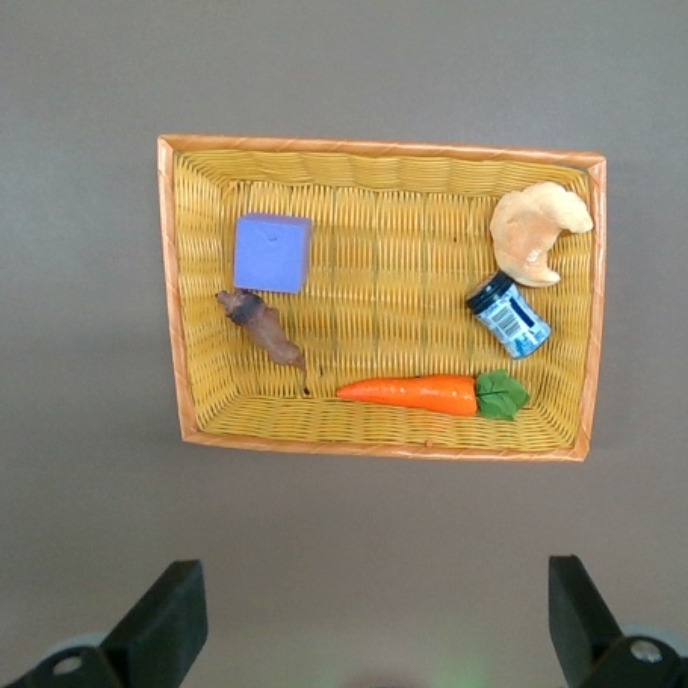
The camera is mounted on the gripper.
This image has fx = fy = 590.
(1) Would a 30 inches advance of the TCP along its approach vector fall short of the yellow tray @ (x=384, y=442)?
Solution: No
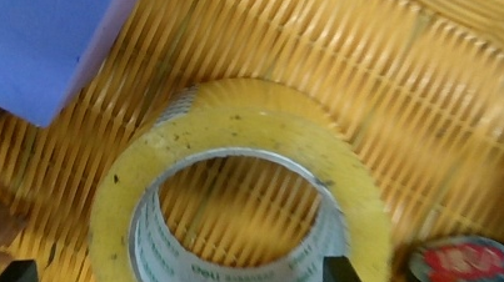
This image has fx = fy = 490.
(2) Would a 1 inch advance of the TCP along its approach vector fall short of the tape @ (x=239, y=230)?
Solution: Yes
